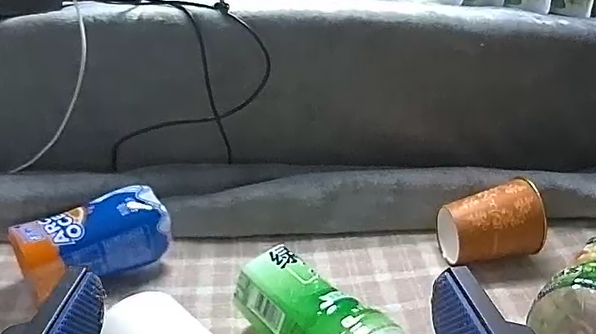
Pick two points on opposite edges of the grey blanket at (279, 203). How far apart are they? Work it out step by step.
Physical span ≈ 6.6 cm
Endpoints: (279, 165), (280, 235)
Apparent span = √((280 - 279)² + (235 - 165)²) = 70 px
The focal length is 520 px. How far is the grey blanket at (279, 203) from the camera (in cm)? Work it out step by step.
Depth = focal length · physical span / apparent span = 520 · 6.6 / 70 = 49.0 cm
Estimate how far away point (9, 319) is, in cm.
34.7
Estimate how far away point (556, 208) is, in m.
0.47
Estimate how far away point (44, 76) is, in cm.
44.6
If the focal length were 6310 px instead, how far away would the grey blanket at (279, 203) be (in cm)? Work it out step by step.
Depth = focal length · physical span / apparent span = 6310 · 6.6 / 70 = 594.9 cm
